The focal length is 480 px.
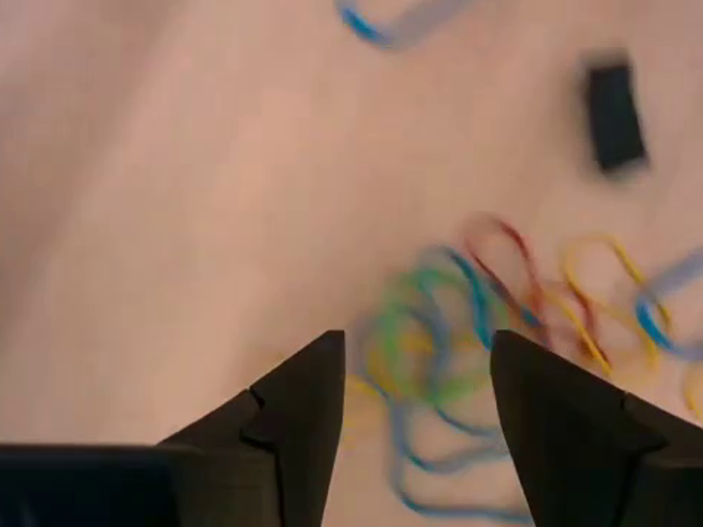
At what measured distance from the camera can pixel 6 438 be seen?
209mm

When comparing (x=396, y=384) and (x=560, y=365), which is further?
(x=396, y=384)

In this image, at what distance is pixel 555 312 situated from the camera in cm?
21.8

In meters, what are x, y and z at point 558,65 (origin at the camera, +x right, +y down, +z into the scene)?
(0.098, -0.094, 0.223)

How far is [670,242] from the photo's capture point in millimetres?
222

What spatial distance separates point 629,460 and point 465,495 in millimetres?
180

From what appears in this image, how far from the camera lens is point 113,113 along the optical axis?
215mm

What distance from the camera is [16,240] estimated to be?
0.211 metres

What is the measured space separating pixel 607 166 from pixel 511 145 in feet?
0.139

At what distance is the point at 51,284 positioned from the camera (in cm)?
21.1

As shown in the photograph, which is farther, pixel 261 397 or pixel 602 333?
pixel 602 333

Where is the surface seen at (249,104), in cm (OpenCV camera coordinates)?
(-4.6, -7.2, 21.7)

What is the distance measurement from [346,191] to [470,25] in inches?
3.86

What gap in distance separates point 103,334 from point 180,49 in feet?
0.438

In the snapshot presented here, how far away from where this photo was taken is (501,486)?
215 millimetres

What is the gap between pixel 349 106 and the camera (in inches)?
8.60

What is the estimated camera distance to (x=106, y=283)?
212 mm

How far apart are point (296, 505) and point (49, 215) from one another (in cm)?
20.0

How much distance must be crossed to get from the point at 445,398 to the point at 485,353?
28 millimetres

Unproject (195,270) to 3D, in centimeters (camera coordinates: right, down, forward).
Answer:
(-7.0, 0.3, 21.4)

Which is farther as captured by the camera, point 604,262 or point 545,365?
point 604,262
